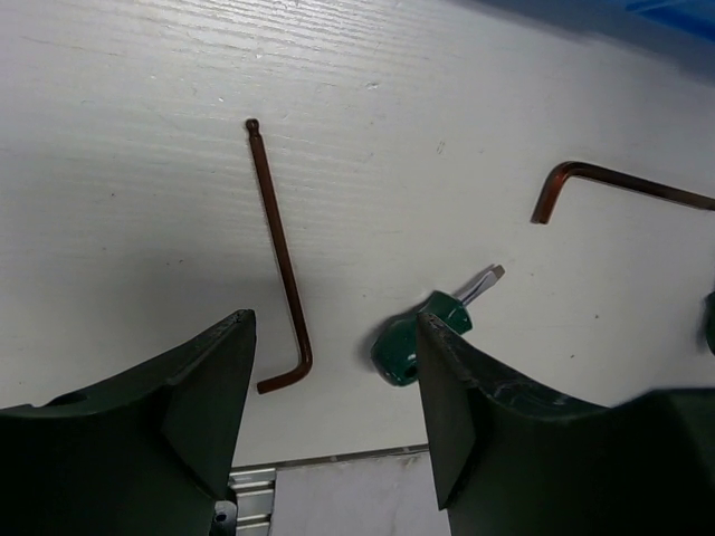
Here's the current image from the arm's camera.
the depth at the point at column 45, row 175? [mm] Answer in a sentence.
The z-distance from the camera to the point at column 45, row 175 is 181 millimetres.
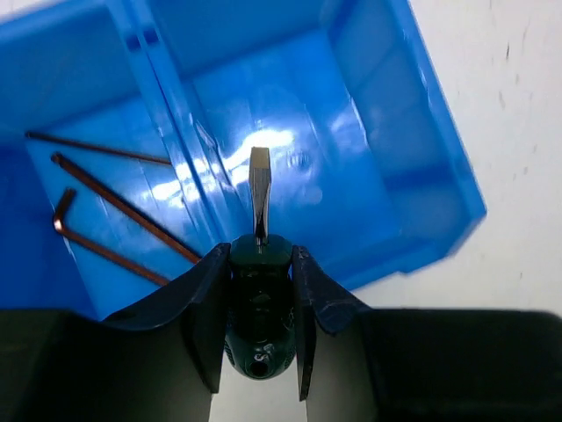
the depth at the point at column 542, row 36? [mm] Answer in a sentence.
The z-distance from the camera to the point at column 542, row 36 is 313 millimetres.
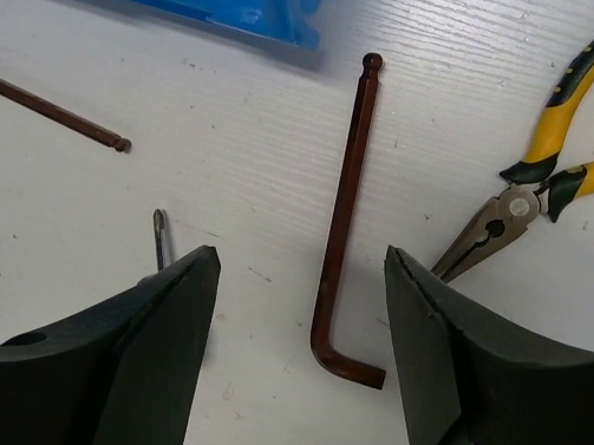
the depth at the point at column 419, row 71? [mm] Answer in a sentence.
The z-distance from the camera to the point at column 419, row 71 is 222 millimetres.
